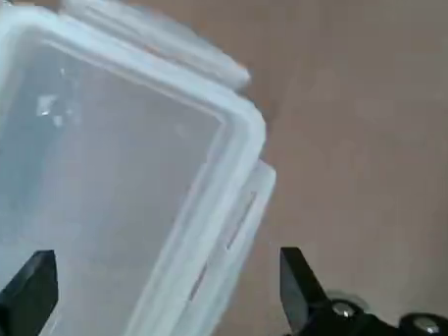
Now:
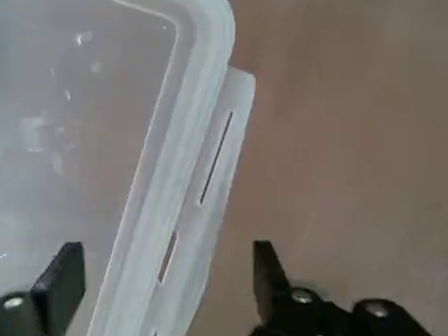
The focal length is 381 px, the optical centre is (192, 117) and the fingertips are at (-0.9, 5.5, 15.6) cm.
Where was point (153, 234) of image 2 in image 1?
[187, 266]
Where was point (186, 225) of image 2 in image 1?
[216, 260]
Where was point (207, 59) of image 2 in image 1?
[242, 153]
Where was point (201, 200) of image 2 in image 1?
[229, 246]
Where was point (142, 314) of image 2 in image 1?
[173, 324]
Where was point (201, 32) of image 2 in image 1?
[239, 134]
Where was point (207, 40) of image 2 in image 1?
[243, 141]
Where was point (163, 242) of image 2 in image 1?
[195, 271]
